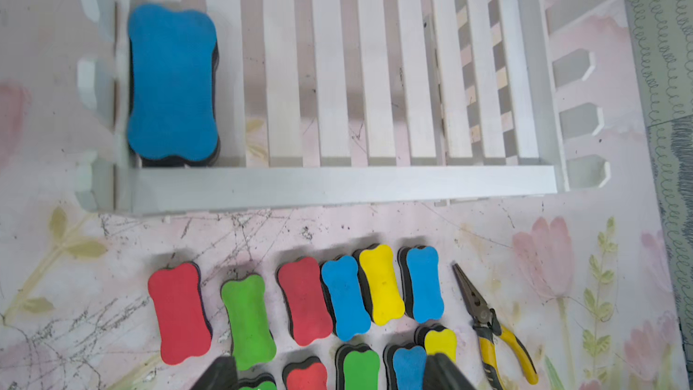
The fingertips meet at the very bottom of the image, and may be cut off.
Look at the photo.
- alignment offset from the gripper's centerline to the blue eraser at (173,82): left 74 millimetres / up 66 millimetres
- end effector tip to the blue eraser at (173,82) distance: 134 millimetres
